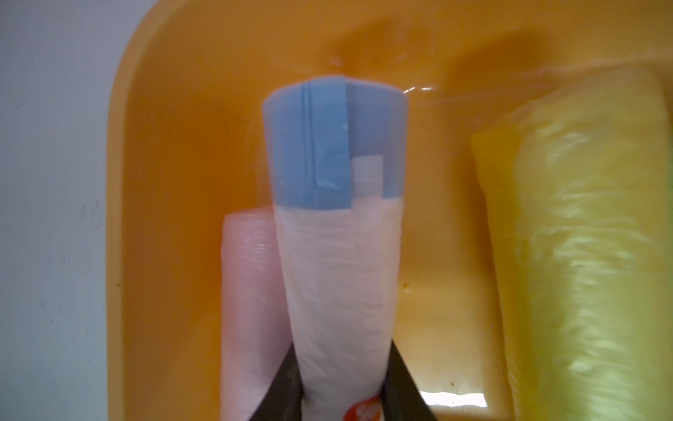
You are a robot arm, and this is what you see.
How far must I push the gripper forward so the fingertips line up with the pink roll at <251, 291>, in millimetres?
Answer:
approx. 12 mm
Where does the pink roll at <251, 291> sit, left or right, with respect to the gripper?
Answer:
left
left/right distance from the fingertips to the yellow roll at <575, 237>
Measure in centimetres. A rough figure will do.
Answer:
8 cm to the right
